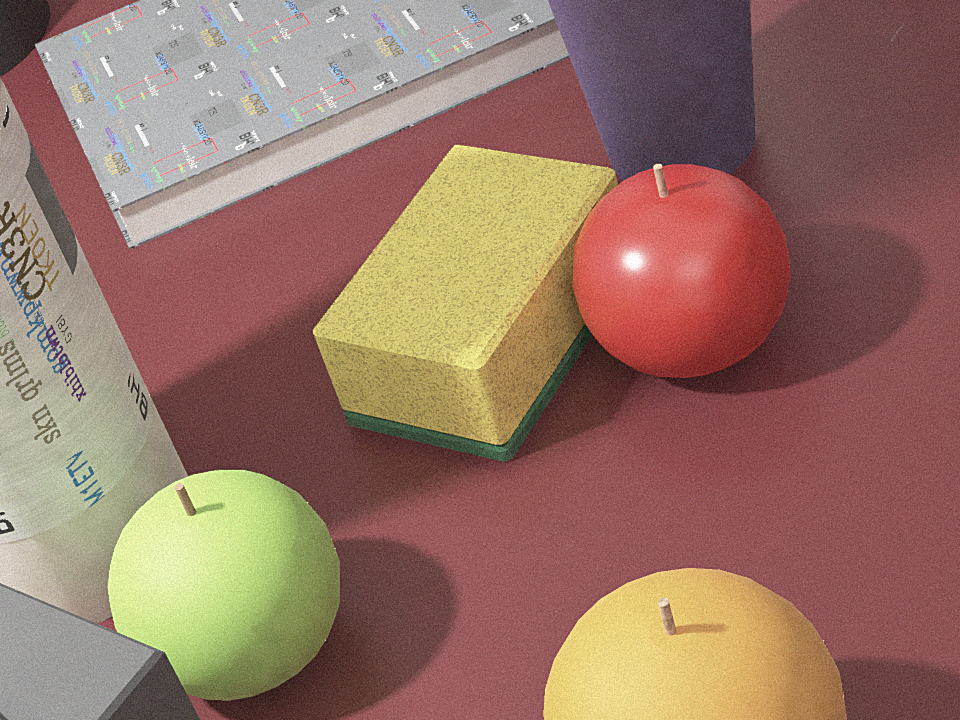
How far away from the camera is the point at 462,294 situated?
1.975 feet

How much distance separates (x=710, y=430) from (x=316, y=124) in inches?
8.03

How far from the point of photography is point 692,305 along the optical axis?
1.889 feet

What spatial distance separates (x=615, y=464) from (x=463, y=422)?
1.78 inches

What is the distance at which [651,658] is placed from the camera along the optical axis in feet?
1.51

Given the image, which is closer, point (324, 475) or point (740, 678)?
point (740, 678)

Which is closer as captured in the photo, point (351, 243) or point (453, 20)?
point (351, 243)

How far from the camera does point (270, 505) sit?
541 mm

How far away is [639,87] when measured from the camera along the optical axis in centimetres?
64.5

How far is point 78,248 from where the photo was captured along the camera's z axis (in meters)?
0.56

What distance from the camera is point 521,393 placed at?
60.3 centimetres

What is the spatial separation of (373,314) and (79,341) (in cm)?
9.1

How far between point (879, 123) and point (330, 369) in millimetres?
202

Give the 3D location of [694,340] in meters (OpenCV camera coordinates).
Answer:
(0.060, -0.005, 0.582)

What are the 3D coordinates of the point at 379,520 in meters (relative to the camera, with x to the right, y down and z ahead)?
(-0.029, 0.046, 0.601)

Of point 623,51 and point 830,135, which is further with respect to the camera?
point 830,135

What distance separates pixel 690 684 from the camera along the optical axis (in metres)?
0.46

